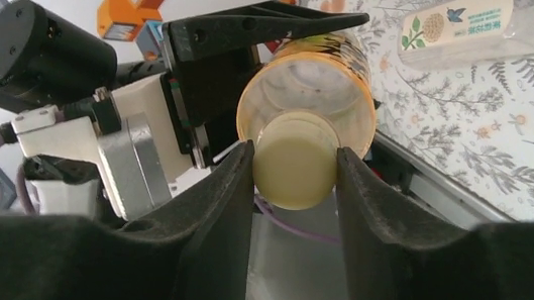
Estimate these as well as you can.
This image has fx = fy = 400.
Ignoring sideways offset, the bottle @ (517, 17) is ahead of the fingertips along the gripper's pointing direction by 17.0 centimetres.
Measured from the fingertips, the white cap is 1.4 centimetres away.
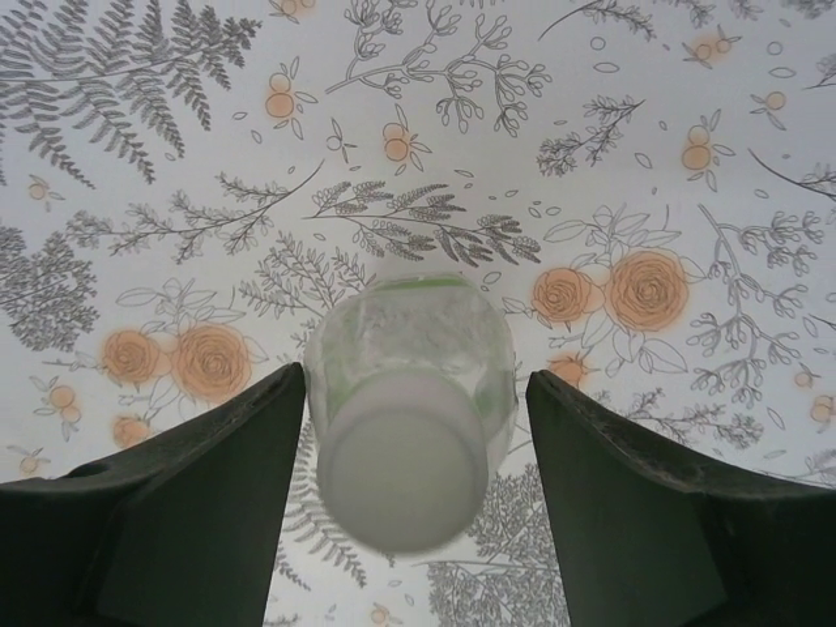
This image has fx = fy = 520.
Measured from the fingertips, the white bottle cap is 5.6 centimetres away.
